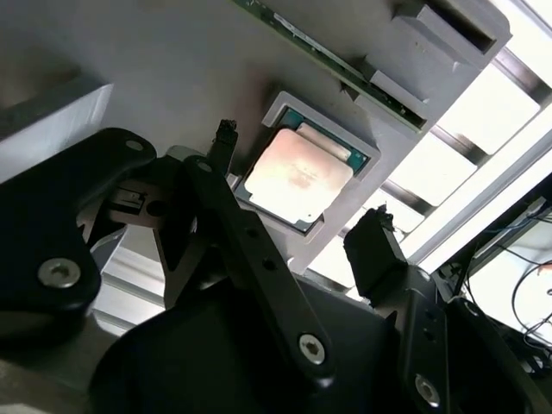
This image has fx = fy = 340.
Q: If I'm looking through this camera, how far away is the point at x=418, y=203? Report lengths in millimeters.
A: 202 mm
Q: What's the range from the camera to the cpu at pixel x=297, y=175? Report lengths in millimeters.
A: 167 mm
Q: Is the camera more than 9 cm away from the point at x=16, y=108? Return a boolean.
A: true
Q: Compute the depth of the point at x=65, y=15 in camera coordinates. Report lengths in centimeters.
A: 14.4 cm
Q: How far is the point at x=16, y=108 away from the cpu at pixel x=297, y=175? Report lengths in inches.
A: 4.4 in
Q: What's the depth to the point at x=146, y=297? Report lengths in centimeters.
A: 24.6 cm
